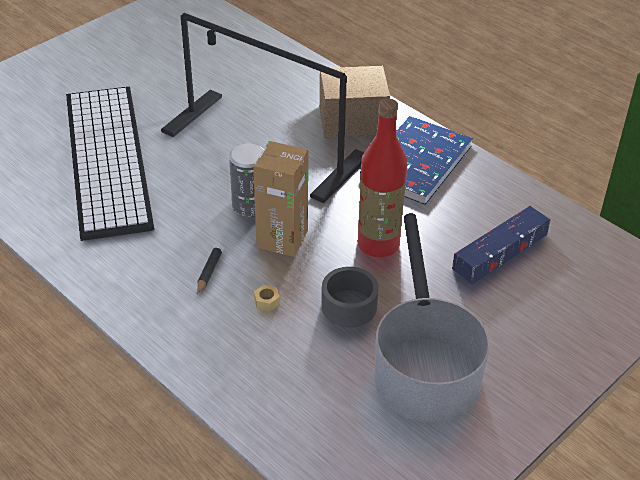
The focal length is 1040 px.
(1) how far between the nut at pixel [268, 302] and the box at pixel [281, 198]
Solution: Around 17 centimetres
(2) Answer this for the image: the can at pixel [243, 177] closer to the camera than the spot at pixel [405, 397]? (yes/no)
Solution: No
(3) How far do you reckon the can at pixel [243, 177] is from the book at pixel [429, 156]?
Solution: Around 38 centimetres
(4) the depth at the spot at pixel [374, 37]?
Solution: Around 402 centimetres
